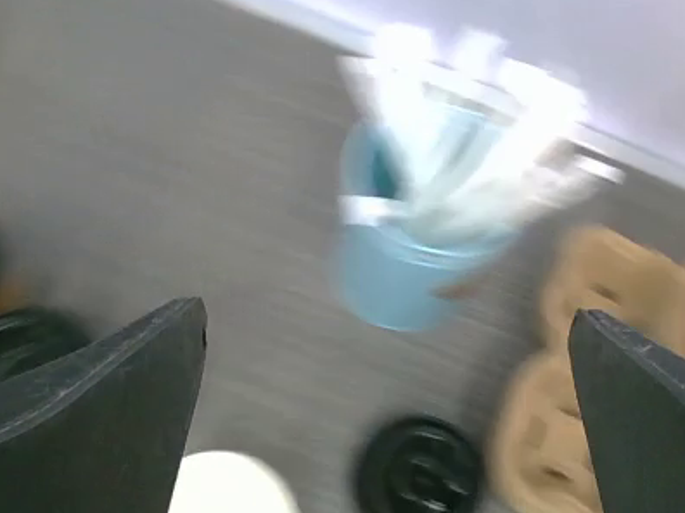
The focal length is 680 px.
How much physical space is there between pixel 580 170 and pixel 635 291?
0.197 m

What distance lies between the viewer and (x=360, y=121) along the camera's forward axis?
0.597 metres

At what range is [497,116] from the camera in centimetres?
38.6

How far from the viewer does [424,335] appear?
0.526m

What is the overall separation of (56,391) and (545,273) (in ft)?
1.660

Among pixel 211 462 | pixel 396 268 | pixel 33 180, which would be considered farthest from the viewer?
pixel 33 180

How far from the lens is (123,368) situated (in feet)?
0.362

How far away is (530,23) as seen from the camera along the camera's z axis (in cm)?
56.5

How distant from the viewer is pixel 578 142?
62.2cm

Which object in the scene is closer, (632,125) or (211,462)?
(211,462)

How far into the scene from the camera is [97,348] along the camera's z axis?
0.117 metres

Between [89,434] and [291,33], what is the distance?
1.889 ft

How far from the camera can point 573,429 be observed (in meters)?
0.473

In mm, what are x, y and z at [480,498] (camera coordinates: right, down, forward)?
(92, 161, 447)

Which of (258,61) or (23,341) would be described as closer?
(23,341)

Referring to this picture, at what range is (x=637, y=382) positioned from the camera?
0.106 m

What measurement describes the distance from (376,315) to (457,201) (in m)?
0.133

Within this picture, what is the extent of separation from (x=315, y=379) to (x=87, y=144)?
267 mm

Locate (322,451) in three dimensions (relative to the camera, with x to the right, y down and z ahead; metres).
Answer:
(-0.013, 0.139, 0.488)

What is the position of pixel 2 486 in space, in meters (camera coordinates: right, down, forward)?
(-0.038, 0.026, 0.079)

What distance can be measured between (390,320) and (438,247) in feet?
0.390

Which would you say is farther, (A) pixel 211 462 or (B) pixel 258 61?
(B) pixel 258 61

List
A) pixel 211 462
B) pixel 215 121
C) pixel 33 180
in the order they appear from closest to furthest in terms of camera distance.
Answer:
pixel 211 462
pixel 33 180
pixel 215 121
